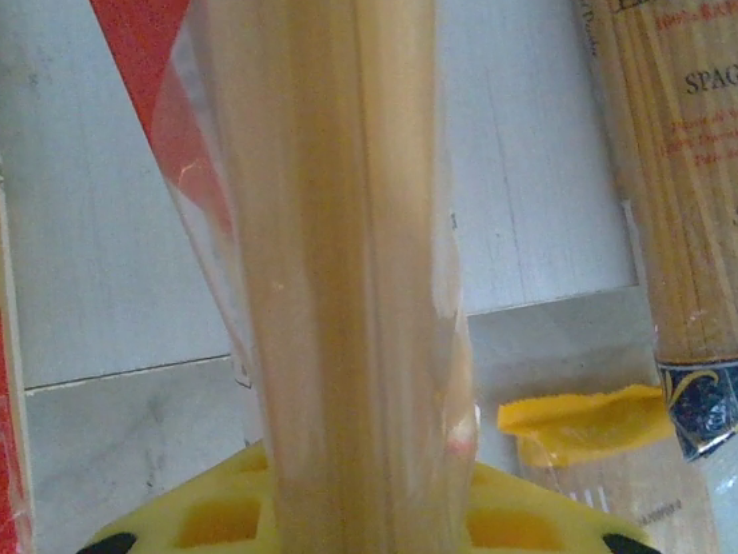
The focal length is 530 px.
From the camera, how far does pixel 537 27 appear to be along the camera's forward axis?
0.17 m

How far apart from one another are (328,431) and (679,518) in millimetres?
261

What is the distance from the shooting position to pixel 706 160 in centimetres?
15.4

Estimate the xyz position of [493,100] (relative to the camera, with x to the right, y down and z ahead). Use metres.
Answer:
(0.040, -0.057, 0.169)

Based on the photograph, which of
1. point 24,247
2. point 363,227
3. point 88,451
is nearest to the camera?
point 363,227

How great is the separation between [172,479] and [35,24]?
165 mm

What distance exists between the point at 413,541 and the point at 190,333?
10.8cm

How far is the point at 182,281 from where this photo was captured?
0.493 feet

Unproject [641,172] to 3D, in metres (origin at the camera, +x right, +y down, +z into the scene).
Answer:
(0.084, -0.032, 0.162)

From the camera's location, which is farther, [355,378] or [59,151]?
[59,151]

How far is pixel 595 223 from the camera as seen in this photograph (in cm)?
17.3

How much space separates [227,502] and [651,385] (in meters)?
0.23

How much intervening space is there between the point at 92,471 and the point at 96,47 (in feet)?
0.51

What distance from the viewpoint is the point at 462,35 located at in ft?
0.55

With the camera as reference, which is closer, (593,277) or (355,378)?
(355,378)

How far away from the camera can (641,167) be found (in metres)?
0.16

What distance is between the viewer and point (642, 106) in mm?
159

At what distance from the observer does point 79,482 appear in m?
0.20

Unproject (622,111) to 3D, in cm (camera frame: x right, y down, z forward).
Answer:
(7.9, -5.2, 16.3)

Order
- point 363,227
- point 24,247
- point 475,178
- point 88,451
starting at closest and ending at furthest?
point 363,227, point 24,247, point 475,178, point 88,451

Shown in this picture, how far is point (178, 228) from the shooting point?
15.1 centimetres

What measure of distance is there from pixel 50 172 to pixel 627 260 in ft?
0.59
